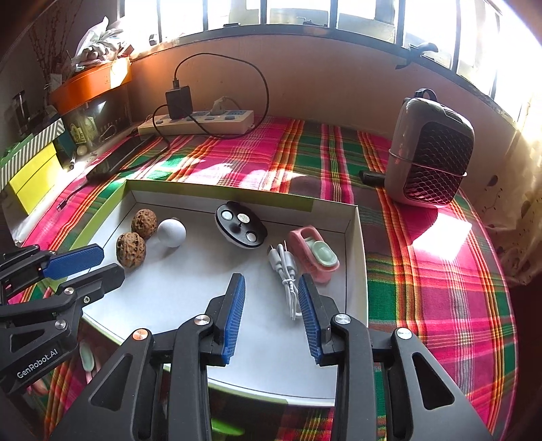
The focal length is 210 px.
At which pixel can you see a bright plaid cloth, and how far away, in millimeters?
(423, 271), 159 millimeters

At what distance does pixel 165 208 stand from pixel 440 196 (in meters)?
0.33

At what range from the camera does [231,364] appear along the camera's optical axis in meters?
0.11

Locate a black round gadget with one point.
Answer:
[241,229]

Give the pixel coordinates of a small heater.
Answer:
(430, 156)

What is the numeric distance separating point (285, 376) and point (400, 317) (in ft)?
0.33

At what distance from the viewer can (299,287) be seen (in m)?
0.11

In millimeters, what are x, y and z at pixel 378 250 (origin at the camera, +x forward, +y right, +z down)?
(177, 102, 22)

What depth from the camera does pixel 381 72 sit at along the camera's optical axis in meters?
0.28

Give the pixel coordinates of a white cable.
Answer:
(284, 271)

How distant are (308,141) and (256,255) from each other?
0.25 metres

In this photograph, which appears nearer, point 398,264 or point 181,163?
point 398,264

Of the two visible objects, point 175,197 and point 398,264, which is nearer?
point 398,264

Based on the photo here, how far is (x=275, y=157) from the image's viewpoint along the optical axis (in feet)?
0.94

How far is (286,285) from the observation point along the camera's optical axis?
0.14 meters

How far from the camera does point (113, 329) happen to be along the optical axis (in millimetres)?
117

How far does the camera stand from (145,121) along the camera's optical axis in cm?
46.9

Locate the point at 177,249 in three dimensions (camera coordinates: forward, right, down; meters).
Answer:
(0.173, -0.082, 0.020)

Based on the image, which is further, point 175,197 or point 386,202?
point 386,202

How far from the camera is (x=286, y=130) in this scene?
35.9 cm

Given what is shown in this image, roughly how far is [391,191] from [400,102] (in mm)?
268
